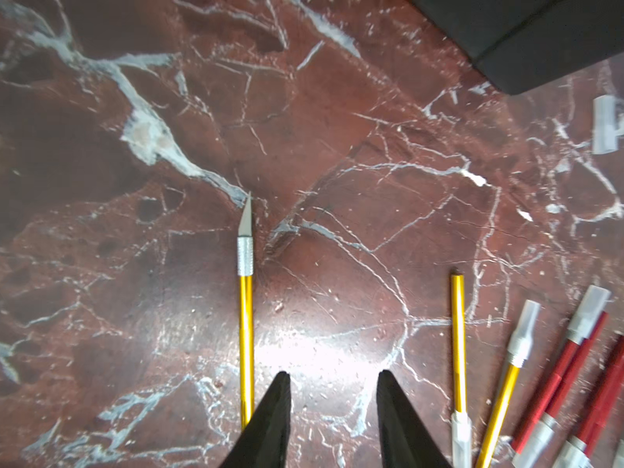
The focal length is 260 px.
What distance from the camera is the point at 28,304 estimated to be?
136 millimetres

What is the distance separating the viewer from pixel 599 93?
188mm

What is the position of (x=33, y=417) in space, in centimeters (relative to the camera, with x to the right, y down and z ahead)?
(-13.6, 8.4, 14.0)

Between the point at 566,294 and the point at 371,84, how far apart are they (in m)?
0.222

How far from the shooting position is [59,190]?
0.134 m

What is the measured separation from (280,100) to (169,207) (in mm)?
80

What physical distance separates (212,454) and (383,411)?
12.9 cm

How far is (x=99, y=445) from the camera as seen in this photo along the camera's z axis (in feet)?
0.480

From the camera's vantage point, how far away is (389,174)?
0.163m

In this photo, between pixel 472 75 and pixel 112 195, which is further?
pixel 472 75

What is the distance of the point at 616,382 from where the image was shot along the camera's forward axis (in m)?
0.210

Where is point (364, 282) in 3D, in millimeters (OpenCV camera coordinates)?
(34, 29, 165)

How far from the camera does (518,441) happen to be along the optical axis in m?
0.196

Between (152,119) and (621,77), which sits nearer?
(152,119)

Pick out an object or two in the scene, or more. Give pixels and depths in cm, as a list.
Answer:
- uncapped yellow knife [245, 324]: 14.9 cm

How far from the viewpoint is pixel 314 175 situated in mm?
154

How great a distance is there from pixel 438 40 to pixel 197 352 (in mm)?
229

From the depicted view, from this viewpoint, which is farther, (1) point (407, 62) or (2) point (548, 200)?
(2) point (548, 200)
